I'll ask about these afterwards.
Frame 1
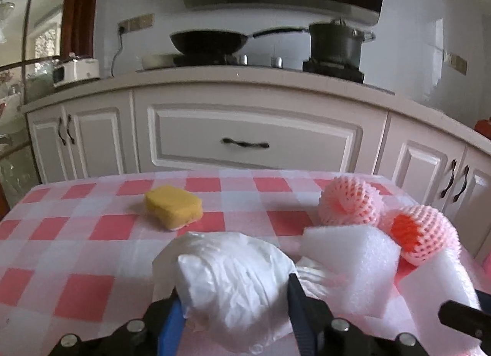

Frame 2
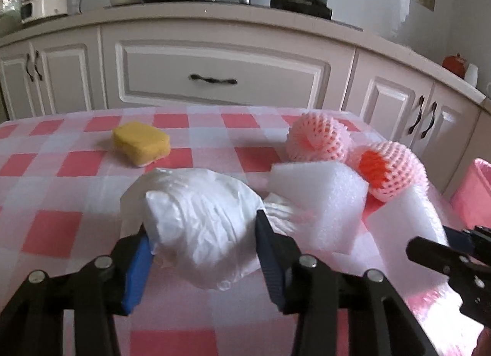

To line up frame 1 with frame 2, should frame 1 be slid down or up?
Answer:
Up.
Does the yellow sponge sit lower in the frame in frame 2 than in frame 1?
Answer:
No.
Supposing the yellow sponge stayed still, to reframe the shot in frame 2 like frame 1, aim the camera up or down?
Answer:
Up.
